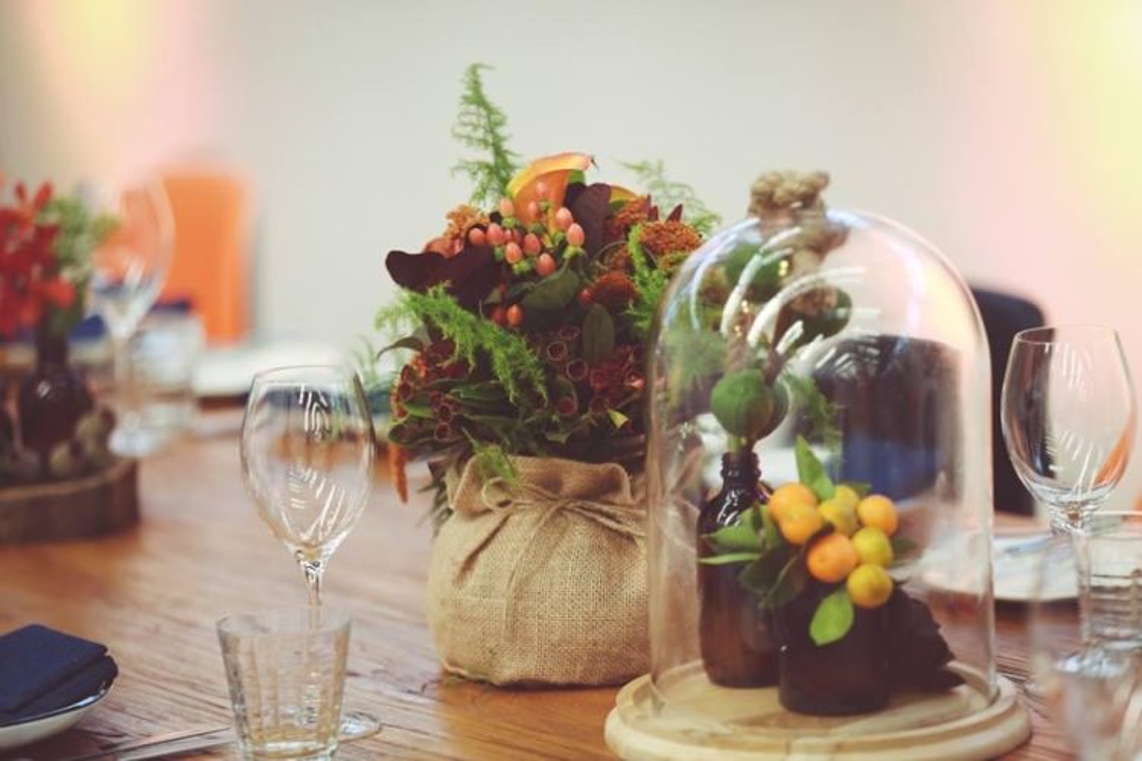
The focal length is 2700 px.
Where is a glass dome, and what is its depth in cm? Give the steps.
Position in the image: (816, 480)
Edge pixels: (816, 178), (821, 731)
Size in the image = √((821 - 816)² + (731 - 178)²) = 553 px
Actual size ≈ 30.4 cm
Depth = focal length · actual size / size in the image = 2700 · 30.4 / 553 = 148.4 cm
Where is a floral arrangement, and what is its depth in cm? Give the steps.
Position in the image: (533, 309)
Edge pixels: (442, 516), (591, 160)
Size in the image = √((591 - 442)² + (516 - 160)²) = 386 px
Actual size ≈ 23.0 cm
Depth = focal length · actual size / size in the image = 2700 · 23.0 / 386 = 160.9 cm
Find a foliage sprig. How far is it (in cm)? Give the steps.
Position in the image: (484, 140)
Edge pixels: (472, 64), (492, 203)
Size in the image = √((492 - 472)² + (203 - 64)²) = 140 px
Actual size ≈ 8.7 cm
Depth = focal length · actual size / size in the image = 2700 · 8.7 / 140 = 167.8 cm
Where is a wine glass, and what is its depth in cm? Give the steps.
Position in the image: (311, 469)
Edge pixels: (296, 369), (344, 737)
Size in the image = √((344 - 296)² + (737 - 369)²) = 371 px
Actual size ≈ 21.9 cm
Depth = focal length · actual size / size in the image = 2700 · 21.9 / 371 = 159.4 cm
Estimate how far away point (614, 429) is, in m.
1.618
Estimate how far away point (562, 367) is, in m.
1.593
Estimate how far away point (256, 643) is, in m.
1.430
